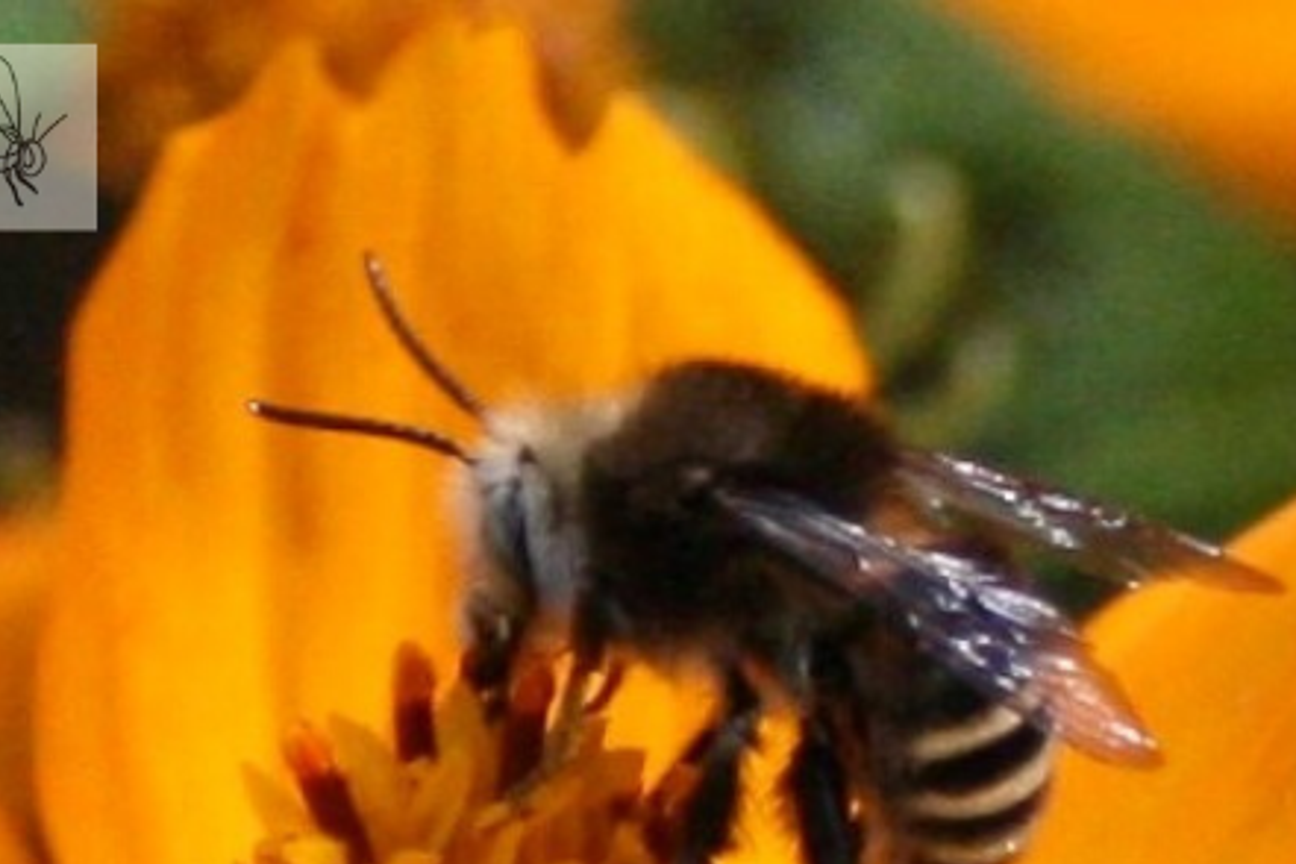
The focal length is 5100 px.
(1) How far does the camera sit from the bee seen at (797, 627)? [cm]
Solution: 8.1
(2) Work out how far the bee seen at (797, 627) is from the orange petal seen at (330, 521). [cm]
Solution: 1.3
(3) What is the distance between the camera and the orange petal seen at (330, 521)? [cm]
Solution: 9.1
